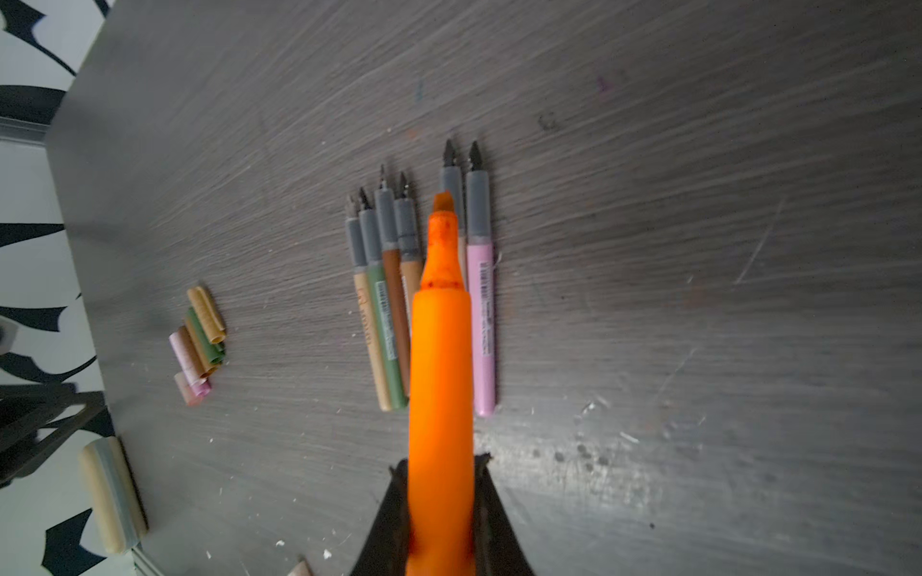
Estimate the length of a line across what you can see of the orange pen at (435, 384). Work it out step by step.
Physical size: about 1.3 cm
Edge pixels: (413, 384), (472, 384)
Size in the image = 472 - 413 = 59 px
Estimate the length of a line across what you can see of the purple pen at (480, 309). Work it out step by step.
Physical size: about 12.0 cm
Edge pixels: (478, 146), (482, 416)
Size in the image = sqrt((482 - 478)^2 + (416 - 146)^2) = 270 px
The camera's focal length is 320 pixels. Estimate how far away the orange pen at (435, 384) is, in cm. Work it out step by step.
Depth = focal length * physical size / size in the image = 320 * 1.3 / 59 = 7.1 cm
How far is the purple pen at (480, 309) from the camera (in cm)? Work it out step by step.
Depth = focal length * physical size / size in the image = 320 * 12.0 / 270 = 14.2 cm
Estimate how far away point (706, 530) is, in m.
0.125
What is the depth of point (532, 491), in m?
0.161
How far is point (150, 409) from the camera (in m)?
0.458
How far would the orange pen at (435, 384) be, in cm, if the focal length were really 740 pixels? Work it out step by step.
Depth = focal length * physical size / size in the image = 740 * 1.3 / 59 = 16.3 cm
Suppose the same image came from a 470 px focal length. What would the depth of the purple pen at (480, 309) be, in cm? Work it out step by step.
Depth = focal length * physical size / size in the image = 470 * 12.0 / 270 = 20.9 cm
